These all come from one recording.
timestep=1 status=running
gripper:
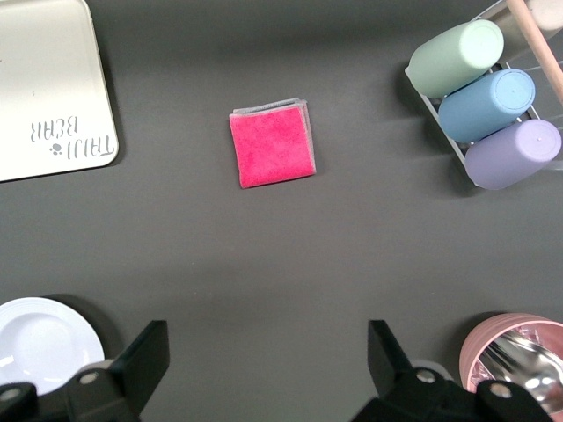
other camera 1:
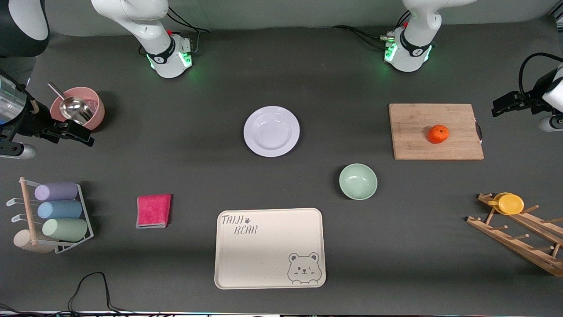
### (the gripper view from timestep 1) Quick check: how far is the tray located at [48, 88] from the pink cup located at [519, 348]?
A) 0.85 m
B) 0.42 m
A

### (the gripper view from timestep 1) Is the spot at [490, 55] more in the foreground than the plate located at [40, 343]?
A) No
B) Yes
B

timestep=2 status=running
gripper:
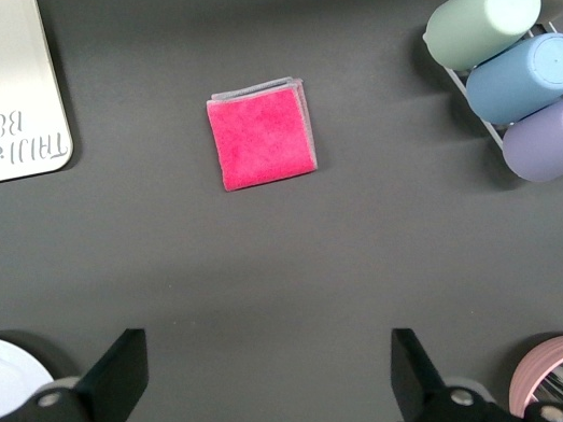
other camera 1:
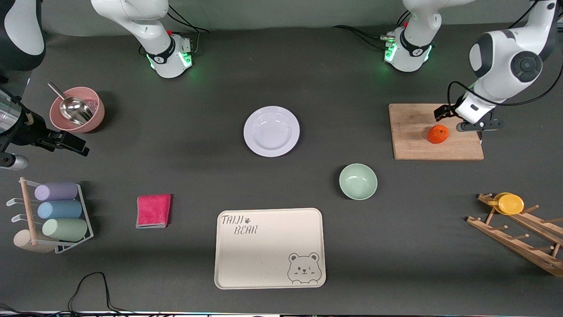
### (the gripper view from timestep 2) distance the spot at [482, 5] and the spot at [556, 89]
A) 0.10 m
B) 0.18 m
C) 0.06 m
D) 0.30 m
A

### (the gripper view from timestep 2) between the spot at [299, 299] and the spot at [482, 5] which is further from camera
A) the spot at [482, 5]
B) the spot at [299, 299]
B

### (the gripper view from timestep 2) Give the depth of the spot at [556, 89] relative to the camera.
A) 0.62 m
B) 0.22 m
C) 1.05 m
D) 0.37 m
D

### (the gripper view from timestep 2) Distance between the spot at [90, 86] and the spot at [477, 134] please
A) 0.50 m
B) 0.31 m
A

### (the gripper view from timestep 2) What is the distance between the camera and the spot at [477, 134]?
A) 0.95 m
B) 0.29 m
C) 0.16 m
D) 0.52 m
D

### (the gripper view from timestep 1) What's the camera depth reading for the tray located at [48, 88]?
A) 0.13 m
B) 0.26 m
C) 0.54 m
C

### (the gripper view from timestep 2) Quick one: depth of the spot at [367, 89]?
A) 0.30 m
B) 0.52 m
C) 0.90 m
B

